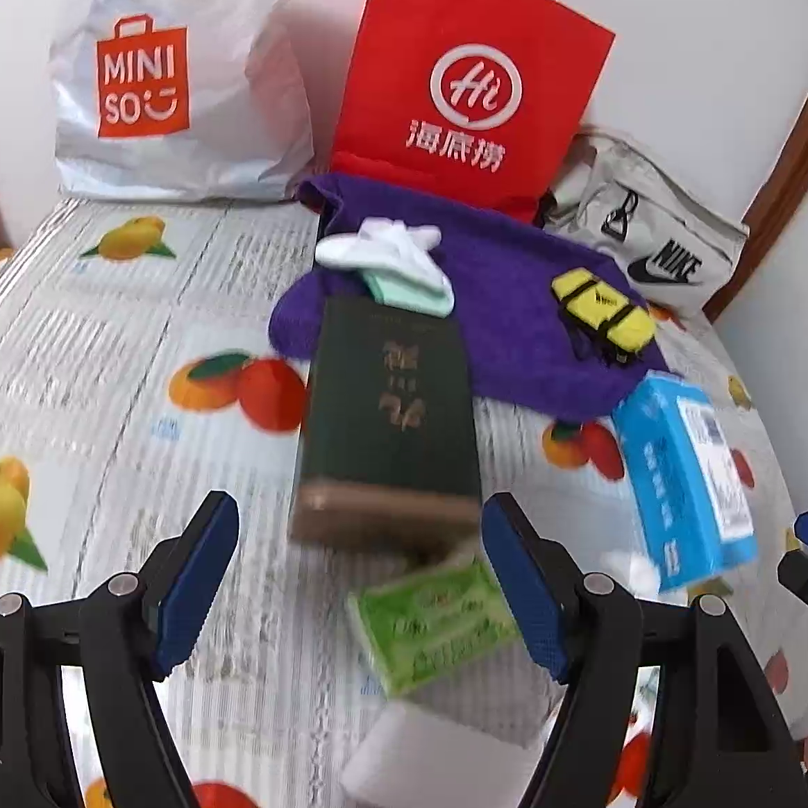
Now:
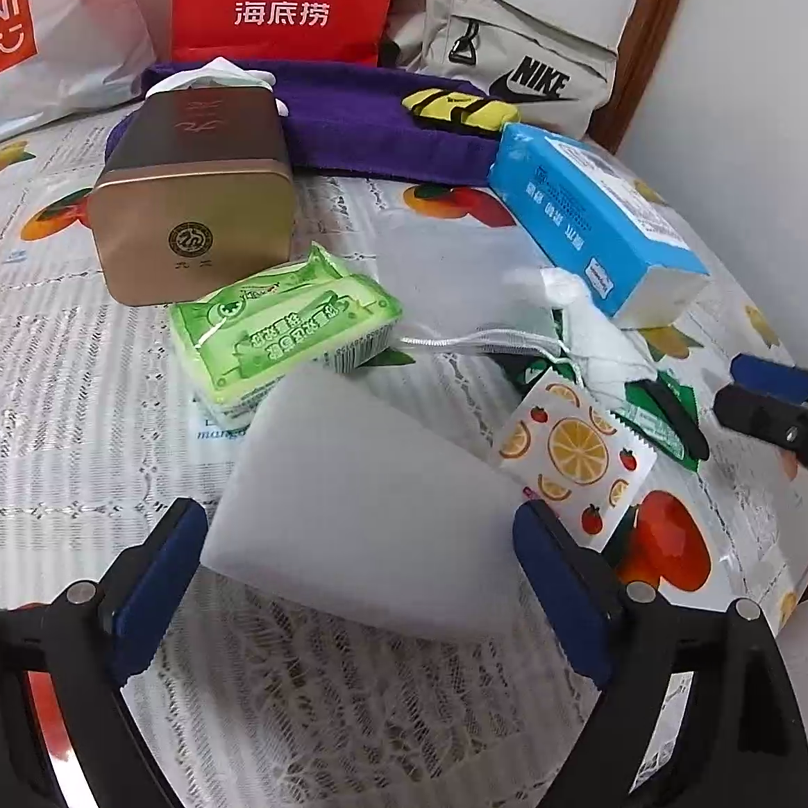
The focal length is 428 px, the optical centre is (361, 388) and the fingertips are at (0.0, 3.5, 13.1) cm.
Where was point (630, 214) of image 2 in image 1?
[717, 508]
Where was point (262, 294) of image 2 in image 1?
[434, 605]
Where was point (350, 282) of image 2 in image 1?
[498, 602]
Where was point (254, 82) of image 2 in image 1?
[439, 295]
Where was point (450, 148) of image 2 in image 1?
[593, 390]
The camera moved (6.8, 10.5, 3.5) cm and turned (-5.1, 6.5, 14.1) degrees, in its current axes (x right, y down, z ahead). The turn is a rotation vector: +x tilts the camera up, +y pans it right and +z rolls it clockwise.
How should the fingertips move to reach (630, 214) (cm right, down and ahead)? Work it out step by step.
Same point in image 1: (717, 508)
Lens distortion: too large to triangulate
Depth ~ 19.7 cm
Right of the camera ~ 15.6 cm
Down from the camera ~ -10.1 cm
Offset = (right, down, depth) - fingertips = (15.6, -10.1, 19.7) - (0.0, 3.5, 13.1) = (15.6, -13.6, 6.6) cm
Between the fingers? no
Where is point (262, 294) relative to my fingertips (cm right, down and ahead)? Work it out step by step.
Same point in image 1: (434, 605)
Lens distortion: too large to triangulate
Depth ~ 14.0 cm
Right of the camera ~ -3.4 cm
Down from the camera ~ -3.2 cm
Offset = (right, down, depth) - fingertips = (-3.4, -3.2, 14.0) - (0.0, 3.5, 13.1) = (-3.4, -6.7, 0.9) cm
Between the fingers? no
